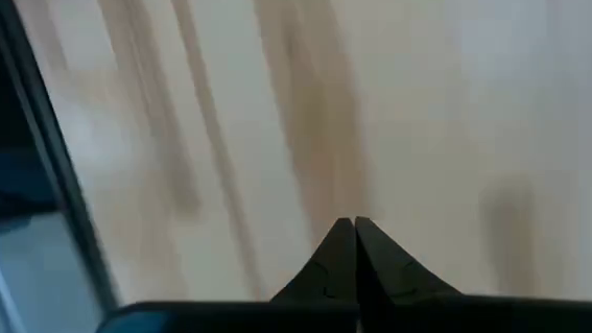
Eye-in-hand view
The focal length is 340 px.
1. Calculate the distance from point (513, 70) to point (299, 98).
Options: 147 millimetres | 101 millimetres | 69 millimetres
101 millimetres
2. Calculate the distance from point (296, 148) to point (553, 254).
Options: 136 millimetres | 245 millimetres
136 millimetres
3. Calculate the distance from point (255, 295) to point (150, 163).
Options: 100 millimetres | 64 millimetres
100 millimetres
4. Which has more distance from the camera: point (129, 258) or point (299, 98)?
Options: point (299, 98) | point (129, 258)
point (129, 258)
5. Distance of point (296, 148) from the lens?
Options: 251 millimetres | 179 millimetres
179 millimetres
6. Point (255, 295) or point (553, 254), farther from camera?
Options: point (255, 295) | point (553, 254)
point (255, 295)
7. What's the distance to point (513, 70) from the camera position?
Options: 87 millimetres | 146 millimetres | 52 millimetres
146 millimetres
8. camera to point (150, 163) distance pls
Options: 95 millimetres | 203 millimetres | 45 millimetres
203 millimetres
